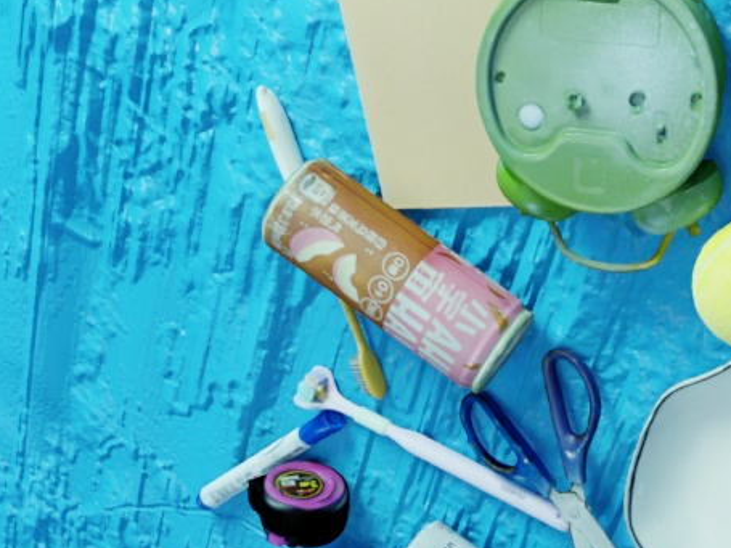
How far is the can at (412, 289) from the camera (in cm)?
80.2
